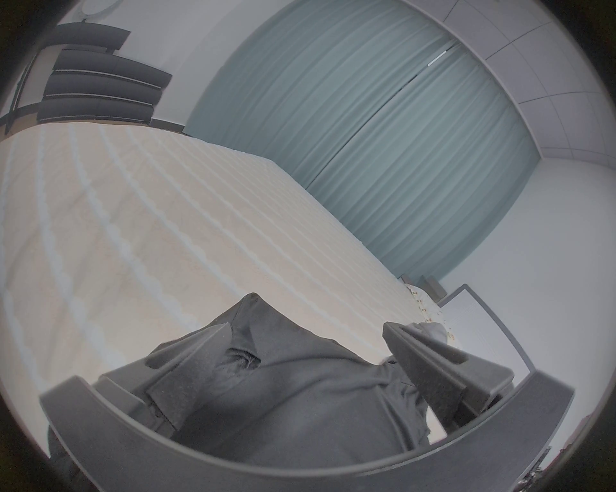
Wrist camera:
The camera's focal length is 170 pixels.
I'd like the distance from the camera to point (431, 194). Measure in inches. 49.2 inches
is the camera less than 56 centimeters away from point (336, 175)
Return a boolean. false
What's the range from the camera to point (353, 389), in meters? 0.191 meters
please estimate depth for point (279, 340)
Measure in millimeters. 184 millimeters
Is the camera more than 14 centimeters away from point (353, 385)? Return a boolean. true
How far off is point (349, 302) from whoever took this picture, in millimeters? 395 millimeters
